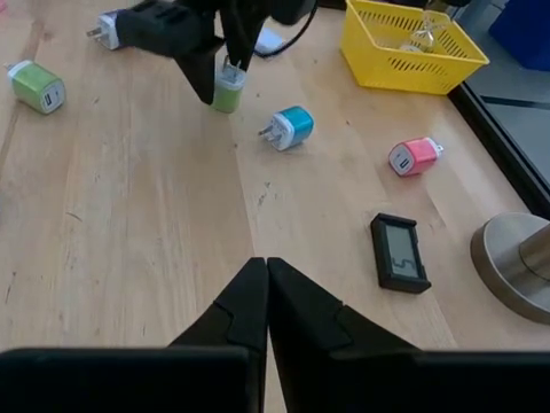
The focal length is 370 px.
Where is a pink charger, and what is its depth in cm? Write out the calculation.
Position in the image: (414, 154)
Edges: (412, 140), (420, 172)
Size in pixels = sqrt((420 - 412)**2 + (172 - 140)**2) = 33 px
Actual size ~ 3.2 cm
Depth = focal length * actual size / size in pixels = 370 * 3.2 / 33 = 35.9 cm
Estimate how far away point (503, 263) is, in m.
0.30
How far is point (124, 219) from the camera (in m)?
0.28
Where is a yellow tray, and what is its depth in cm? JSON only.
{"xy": [380, 24], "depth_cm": 49.3}
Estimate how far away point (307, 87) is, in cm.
42.6
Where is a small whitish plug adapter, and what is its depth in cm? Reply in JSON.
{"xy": [103, 33], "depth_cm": 38.3}
